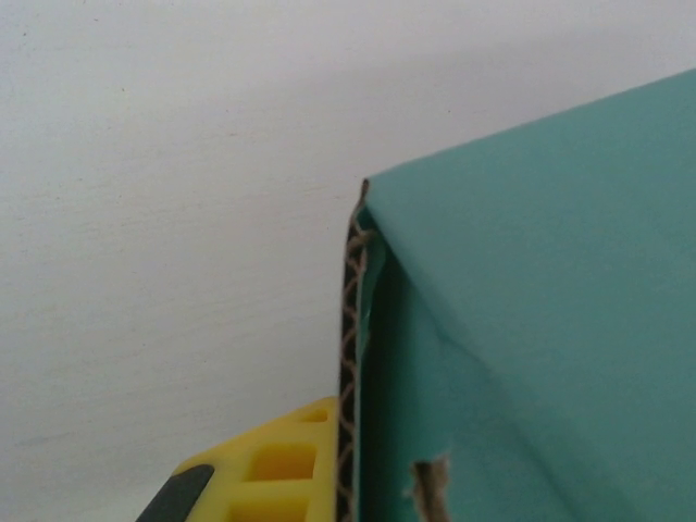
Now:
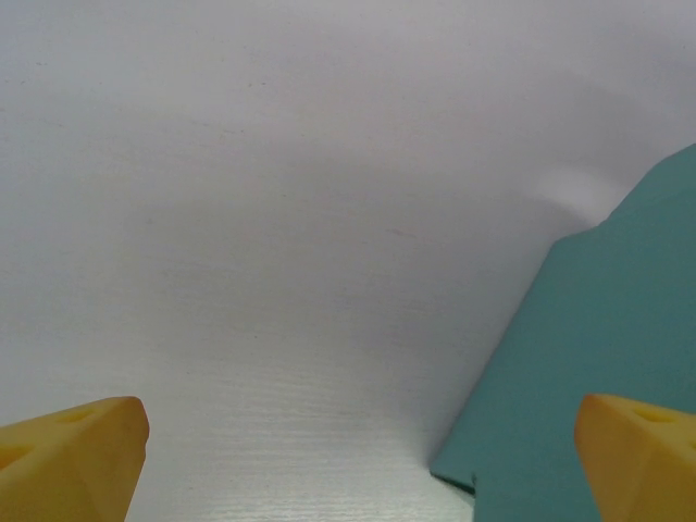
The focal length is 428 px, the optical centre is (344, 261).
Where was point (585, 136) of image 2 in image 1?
[359, 142]
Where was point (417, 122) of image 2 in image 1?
[51, 242]
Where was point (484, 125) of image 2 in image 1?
[173, 198]
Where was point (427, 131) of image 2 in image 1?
[72, 248]
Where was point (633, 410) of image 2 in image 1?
on the gripper
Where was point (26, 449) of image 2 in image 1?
on the gripper
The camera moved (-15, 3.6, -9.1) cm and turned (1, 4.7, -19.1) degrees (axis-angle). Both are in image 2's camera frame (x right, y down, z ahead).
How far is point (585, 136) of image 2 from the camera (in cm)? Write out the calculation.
In image 1: (359, 142)
Lens distortion: small
Corrected for the turn = (359, 142) rotated by (-1, -4.7, 19.1) degrees = (361, 156)
Shift in x = 361 - 585 = -224 px
Pixels from centre = 361 - 344 = 17 px
Depth = (focal length * move right - pixels from centre * move ahead) / shift = (428 * (-15) - 17 * (-9.1)) / (-224) = (-6420 - (-154.7)) / (-224) = -6265.3 / (-224) = 28.0 cm
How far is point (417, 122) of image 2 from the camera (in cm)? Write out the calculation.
In image 1: (51, 242)
Lens distortion: small
Corrected for the turn = (51, 242) rotated by (-1, -4.7, 19.1) degrees = (21, 142)
Shift in x = 21 - 417 = -396 px
Pixels from centre = 21 - 344 = -323 px
Depth = (focal length * move right - pixels from centre * move ahead) / shift = (428 * (-15) - (-323) * (-9.1)) / (-396) = (-6420 - 2939.3) / (-396) = -9359.3 / (-396) = 23.6 cm
